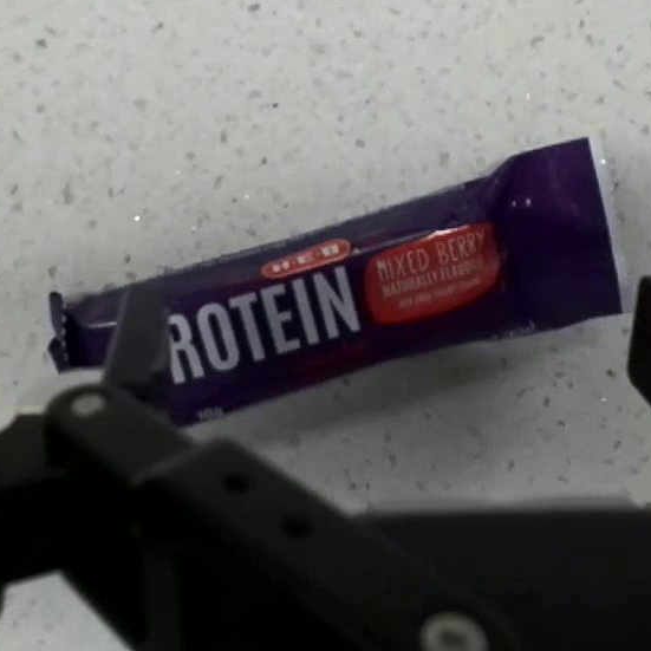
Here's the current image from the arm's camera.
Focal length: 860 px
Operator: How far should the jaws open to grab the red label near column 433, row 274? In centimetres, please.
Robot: 1.9
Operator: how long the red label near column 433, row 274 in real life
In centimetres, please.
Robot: 3.4
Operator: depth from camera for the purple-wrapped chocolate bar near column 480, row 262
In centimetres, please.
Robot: 21.0
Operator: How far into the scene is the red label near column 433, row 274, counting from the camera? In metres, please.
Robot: 0.208
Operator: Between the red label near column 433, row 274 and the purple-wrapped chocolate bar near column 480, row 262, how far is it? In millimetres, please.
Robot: 12
